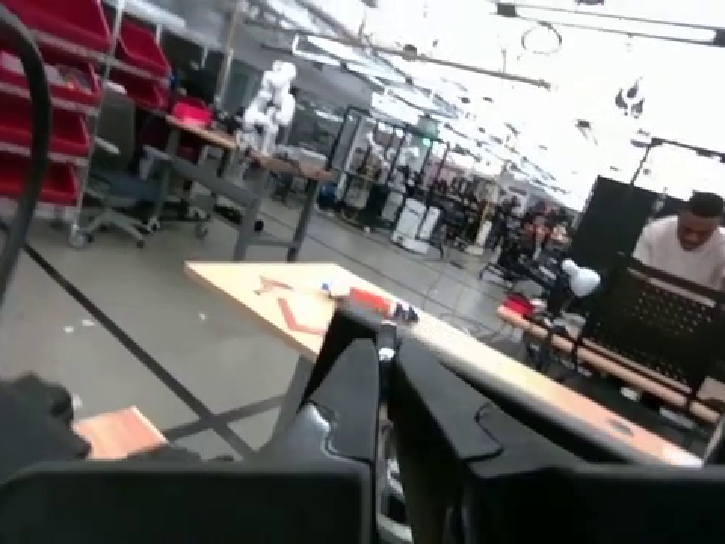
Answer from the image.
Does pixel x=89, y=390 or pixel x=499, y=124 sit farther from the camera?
pixel x=499, y=124
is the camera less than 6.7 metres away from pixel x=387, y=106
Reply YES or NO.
YES.
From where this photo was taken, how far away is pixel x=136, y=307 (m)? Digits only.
2.59
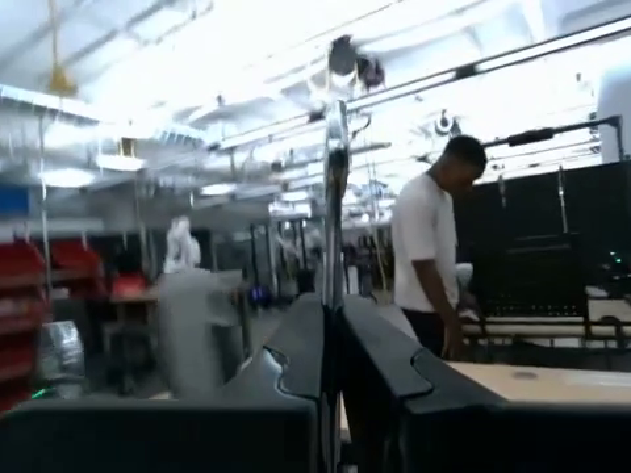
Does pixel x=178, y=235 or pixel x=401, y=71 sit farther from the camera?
pixel x=401, y=71
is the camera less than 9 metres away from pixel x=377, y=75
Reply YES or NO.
YES.
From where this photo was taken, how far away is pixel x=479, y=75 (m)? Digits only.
3.05
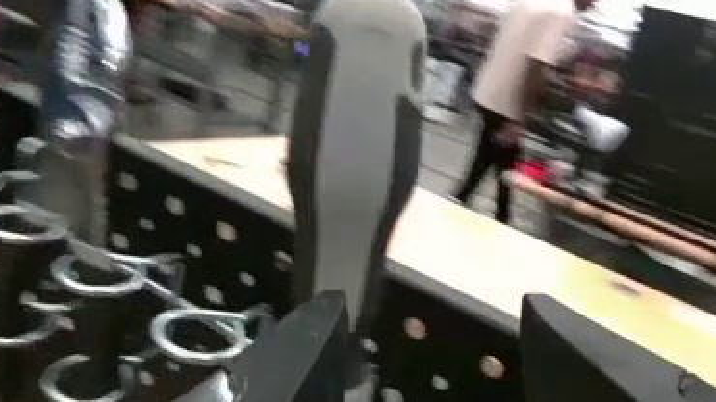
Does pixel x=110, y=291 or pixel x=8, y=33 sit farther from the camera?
pixel x=8, y=33
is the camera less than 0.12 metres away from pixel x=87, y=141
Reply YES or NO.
NO.
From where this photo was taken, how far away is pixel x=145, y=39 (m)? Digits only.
3.56
